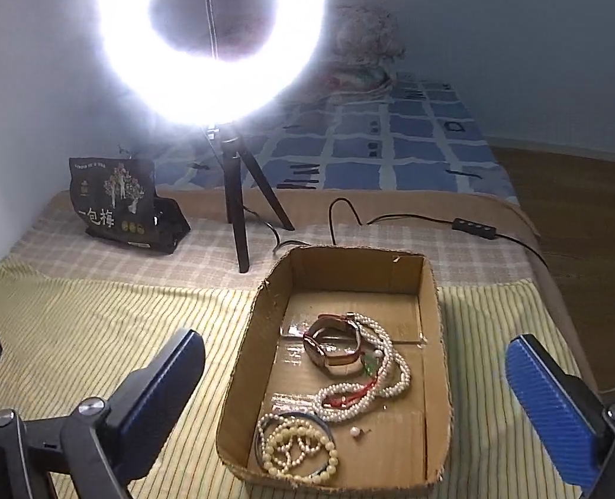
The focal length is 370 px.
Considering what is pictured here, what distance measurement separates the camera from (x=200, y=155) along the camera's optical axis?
34.38 inches

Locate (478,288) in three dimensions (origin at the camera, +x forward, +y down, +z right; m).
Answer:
(0.420, 0.051, 0.212)

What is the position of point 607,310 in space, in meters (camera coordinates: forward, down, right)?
(0.743, 0.186, 0.812)

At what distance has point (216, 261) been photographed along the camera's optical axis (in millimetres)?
525

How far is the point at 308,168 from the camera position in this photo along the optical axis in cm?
77.2

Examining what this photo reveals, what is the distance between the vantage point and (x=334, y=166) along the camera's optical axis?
0.77 meters

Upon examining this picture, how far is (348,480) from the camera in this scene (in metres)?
0.26

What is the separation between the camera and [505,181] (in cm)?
66.8

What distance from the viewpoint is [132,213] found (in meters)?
0.52

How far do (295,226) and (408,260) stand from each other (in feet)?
0.73

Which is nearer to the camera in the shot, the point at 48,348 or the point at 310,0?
the point at 310,0

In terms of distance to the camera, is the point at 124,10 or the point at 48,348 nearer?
the point at 124,10

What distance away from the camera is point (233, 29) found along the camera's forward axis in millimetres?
1042

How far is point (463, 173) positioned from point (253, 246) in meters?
0.47

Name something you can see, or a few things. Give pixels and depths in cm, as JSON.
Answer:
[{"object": "cardboard box", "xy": [242, 382], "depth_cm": 30.7}]

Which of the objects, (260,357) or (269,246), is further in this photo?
(269,246)

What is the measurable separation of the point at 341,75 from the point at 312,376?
39.41 inches

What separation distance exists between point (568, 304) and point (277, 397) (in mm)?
860
